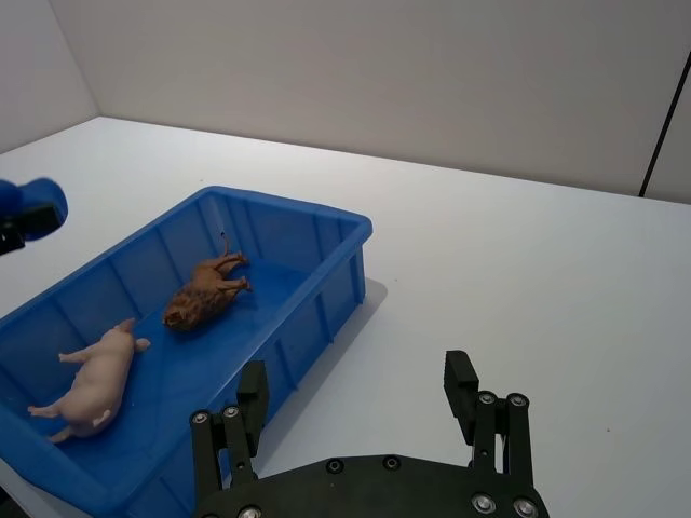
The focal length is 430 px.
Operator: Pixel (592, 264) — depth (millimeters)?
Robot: Close to 358 millimeters.
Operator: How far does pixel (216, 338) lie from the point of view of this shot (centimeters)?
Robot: 34 centimeters or so.
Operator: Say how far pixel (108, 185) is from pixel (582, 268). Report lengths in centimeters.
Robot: It comes to 59 centimeters.
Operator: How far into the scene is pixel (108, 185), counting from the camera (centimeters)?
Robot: 59 centimeters.
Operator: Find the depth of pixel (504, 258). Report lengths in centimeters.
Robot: I'd say 38 centimeters.
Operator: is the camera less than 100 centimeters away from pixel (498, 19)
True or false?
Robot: True
